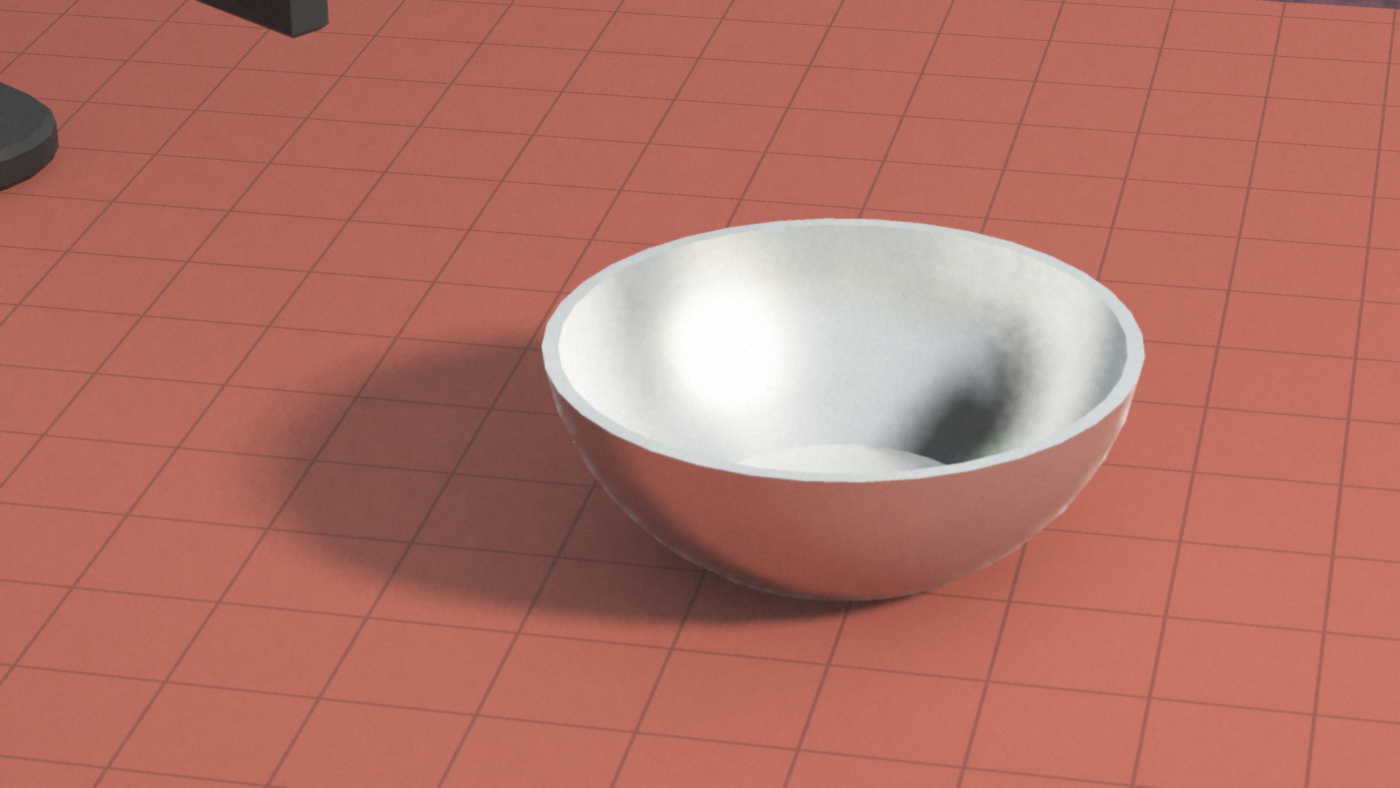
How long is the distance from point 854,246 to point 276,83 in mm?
227

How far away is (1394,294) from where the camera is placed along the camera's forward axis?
74.2 cm

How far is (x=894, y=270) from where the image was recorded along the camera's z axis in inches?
26.71

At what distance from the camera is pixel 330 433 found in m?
0.690

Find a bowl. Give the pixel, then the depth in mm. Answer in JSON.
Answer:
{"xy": [842, 395], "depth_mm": 678}

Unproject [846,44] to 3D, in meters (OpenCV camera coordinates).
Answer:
(0.037, -0.087, 0.876)

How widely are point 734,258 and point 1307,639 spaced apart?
13.6 cm

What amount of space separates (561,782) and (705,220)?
0.750ft

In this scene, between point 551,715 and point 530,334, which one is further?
point 530,334

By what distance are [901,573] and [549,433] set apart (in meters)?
0.109

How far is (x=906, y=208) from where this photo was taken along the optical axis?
78.5 cm

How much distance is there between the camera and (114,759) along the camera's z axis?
58.5 cm

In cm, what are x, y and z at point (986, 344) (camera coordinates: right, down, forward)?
(5.5, -0.9, 67.1)

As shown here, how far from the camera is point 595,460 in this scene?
61.3 cm

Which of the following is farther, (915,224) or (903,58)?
(903,58)

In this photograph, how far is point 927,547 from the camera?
23.54 inches

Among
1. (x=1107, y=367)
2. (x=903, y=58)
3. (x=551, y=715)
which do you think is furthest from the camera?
(x=903, y=58)

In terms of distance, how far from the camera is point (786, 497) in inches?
23.15
